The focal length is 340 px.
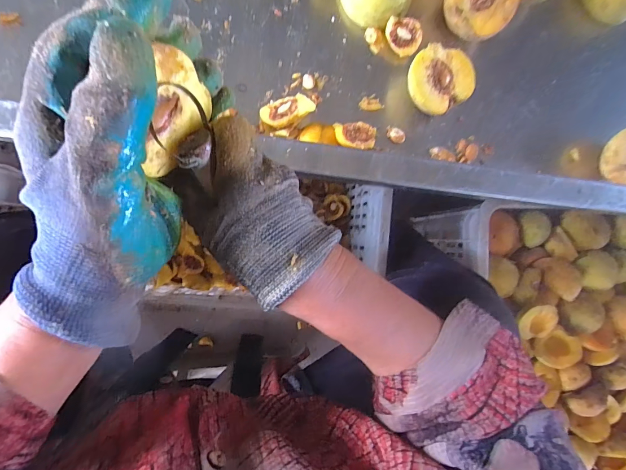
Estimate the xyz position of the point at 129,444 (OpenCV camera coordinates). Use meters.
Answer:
(-0.111, 0.127, 0.208)

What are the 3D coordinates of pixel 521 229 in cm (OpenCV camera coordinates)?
(33.0, -0.9, 53.7)

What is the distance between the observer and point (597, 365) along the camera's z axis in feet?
1.766

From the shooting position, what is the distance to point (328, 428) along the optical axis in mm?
269

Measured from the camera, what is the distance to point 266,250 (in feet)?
0.622

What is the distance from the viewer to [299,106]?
1.027 ft

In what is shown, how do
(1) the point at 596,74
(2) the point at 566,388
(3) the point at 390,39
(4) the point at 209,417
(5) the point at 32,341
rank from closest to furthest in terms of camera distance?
(5) the point at 32,341
(4) the point at 209,417
(3) the point at 390,39
(1) the point at 596,74
(2) the point at 566,388

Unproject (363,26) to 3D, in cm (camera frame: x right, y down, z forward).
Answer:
(4.9, -20.5, 33.5)

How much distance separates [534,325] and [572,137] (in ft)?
0.937

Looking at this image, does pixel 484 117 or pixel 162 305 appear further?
pixel 162 305

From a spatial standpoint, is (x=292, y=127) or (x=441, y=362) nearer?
(x=441, y=362)

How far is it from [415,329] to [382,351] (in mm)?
27

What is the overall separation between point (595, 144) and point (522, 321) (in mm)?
273

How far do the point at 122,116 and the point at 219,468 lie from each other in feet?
0.684

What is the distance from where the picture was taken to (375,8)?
321mm

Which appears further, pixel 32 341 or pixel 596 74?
pixel 596 74

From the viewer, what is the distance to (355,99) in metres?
0.339

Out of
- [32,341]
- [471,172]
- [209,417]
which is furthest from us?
[471,172]

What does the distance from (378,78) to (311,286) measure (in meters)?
0.247

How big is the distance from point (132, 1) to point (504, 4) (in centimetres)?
33.4

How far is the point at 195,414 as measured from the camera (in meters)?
0.243

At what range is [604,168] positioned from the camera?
36.4 centimetres

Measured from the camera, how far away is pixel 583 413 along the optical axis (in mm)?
529
